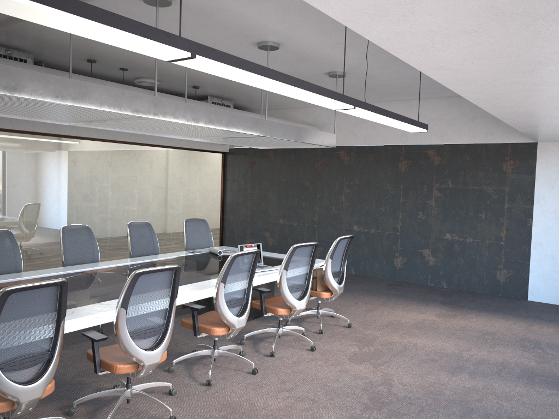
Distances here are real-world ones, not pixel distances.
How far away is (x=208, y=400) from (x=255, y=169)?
7.50 metres

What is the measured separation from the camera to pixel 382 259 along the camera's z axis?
925cm

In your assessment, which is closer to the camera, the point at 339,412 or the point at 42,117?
the point at 339,412

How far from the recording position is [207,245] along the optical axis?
24.5 ft

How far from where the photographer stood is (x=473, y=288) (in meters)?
8.31

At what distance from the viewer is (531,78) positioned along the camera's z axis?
3329mm

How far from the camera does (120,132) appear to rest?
8961 millimetres

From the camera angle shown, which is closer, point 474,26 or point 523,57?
point 474,26

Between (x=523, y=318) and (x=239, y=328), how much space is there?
14.6 feet

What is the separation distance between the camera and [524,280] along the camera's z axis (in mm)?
7845

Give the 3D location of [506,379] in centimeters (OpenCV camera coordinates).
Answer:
(211, 159, 451)

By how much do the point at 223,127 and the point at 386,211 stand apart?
5000mm

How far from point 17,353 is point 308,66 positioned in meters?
5.02

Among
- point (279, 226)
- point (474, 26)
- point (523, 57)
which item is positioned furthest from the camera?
point (279, 226)

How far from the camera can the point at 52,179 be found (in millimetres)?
8077

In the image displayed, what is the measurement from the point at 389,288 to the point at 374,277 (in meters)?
0.94

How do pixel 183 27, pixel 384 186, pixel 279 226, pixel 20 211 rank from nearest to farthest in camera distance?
pixel 183 27 → pixel 20 211 → pixel 384 186 → pixel 279 226

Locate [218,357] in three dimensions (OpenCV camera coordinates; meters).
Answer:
(-0.61, 1.48, 4.85)

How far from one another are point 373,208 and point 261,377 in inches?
218

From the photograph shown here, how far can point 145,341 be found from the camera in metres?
3.49

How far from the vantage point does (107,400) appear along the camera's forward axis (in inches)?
151

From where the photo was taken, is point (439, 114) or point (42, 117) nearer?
point (42, 117)

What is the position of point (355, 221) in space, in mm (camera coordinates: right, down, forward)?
(1505, 243, 9567)
